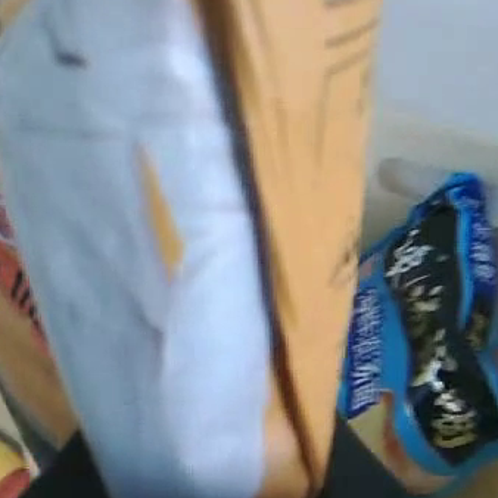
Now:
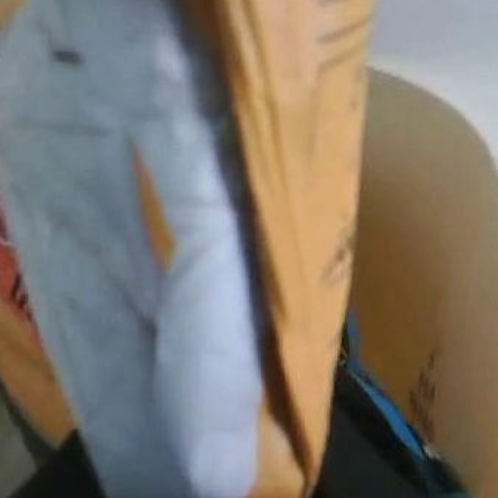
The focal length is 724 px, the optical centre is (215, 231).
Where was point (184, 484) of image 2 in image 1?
moved
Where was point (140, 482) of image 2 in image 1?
moved
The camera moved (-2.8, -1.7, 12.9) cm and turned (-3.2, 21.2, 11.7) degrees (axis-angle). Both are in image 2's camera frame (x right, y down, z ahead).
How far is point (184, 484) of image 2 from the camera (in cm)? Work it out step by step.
In image 1: it moved, so can't triangulate
Estimated depth ≈ 7.0 cm
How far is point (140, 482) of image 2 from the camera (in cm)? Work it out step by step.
In image 1: it moved, so can't triangulate
Estimated depth ≈ 7.2 cm
